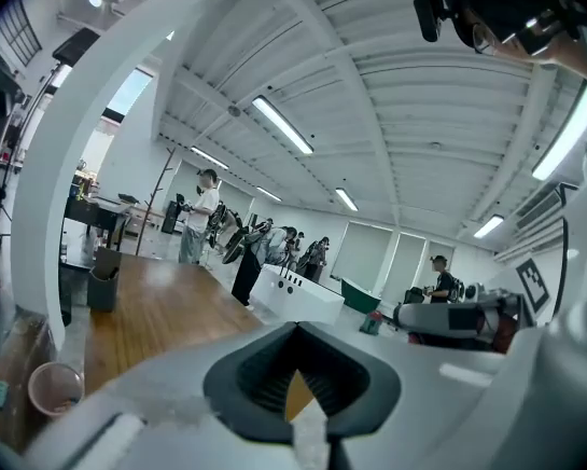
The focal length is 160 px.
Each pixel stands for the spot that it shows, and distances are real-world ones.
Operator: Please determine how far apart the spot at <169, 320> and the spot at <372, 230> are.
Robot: approx. 187.9 inches
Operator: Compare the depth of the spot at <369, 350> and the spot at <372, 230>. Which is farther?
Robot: the spot at <372, 230>
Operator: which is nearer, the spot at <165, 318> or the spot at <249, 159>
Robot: the spot at <165, 318>
